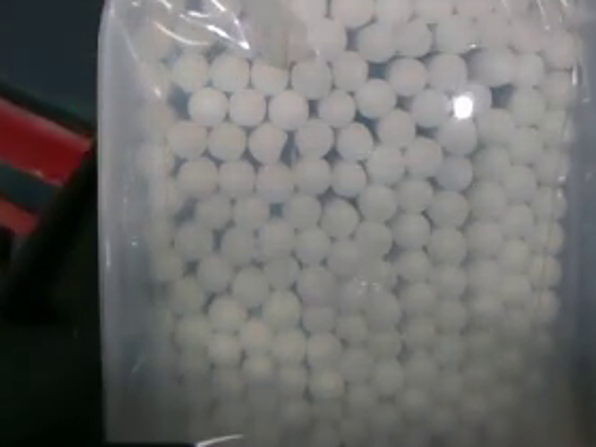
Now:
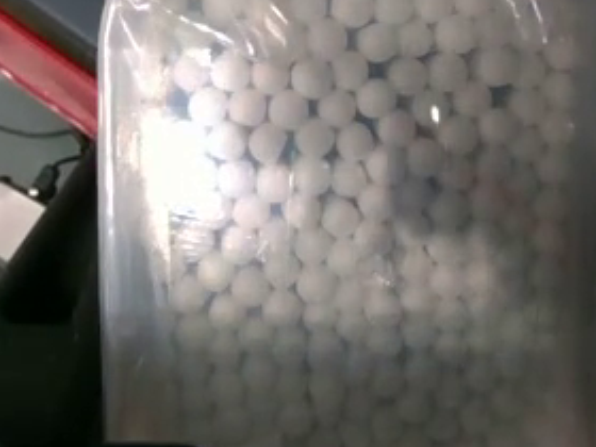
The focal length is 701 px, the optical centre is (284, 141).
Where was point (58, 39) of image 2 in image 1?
[9, 96]
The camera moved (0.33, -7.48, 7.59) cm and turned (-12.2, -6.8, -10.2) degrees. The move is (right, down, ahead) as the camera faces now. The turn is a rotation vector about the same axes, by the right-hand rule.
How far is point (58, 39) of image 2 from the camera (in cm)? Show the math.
In image 1: (9, 96)
Lens distortion: small
Without the rotation = (9, 96) rotated by (12.2, 6.8, 10.2) degrees = (117, -95)
Shift in y = -95 - 39 = -134 px
Pixels from centre = -95 - 141 = -236 px
Depth = (focal length * move down - pixels from centre * move ahead) / shift = (701 * (-7.48) - (-236) * 7.59) / (-134) = (-5243.48 - (-1791.24)) / (-134) = -3452.24 / (-134) = 25.8 cm
